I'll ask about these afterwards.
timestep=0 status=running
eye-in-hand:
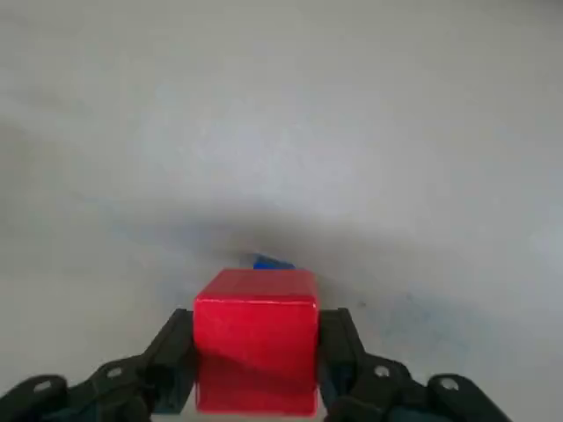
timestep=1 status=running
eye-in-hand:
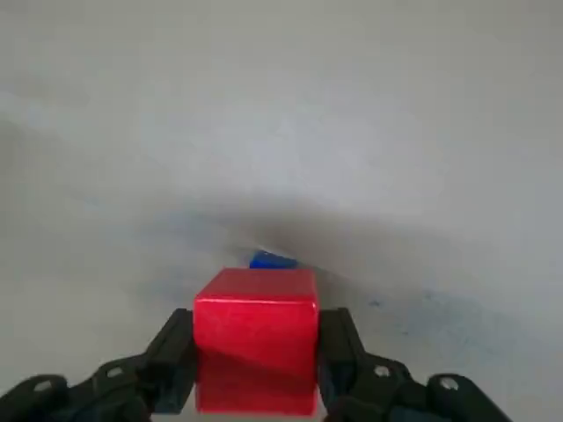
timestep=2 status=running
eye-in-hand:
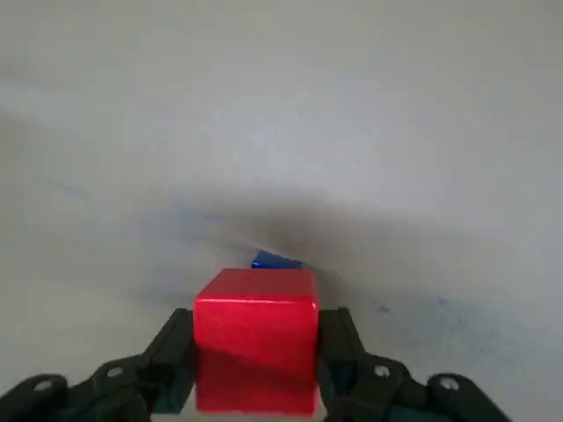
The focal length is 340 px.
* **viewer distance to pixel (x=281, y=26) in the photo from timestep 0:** 276 mm
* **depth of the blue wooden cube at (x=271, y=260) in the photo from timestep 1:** 242 mm
